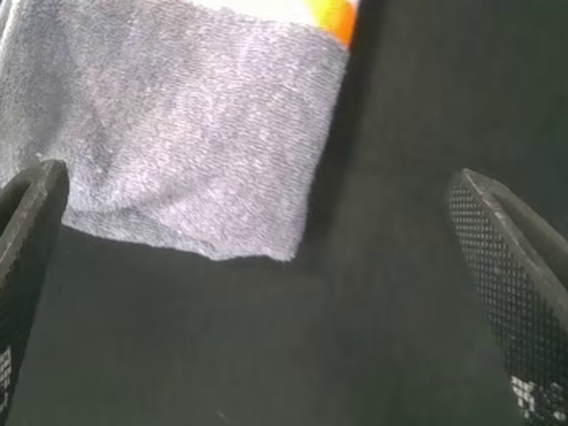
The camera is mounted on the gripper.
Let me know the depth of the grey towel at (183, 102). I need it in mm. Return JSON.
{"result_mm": 240}
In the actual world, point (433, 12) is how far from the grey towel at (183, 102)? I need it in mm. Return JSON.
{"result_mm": 131}
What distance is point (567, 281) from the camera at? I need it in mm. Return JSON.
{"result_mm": 101}
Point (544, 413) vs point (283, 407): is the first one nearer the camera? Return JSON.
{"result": true}
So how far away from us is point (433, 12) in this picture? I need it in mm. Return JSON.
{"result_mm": 266}
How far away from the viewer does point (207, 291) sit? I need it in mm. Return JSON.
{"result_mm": 271}
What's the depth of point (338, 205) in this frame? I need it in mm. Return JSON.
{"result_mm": 268}
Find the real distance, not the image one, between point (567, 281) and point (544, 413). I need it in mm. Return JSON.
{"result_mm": 23}
